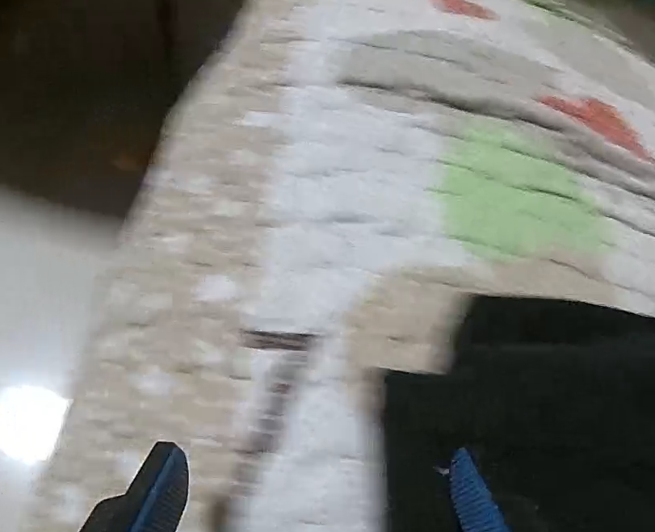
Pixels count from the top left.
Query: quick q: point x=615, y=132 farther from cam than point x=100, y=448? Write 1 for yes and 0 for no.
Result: 1
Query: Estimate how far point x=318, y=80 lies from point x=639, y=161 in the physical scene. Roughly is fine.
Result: ~18 cm
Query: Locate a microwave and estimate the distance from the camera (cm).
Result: There isn't a microwave in this view.
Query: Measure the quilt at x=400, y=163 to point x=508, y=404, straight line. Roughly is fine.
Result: ~11 cm
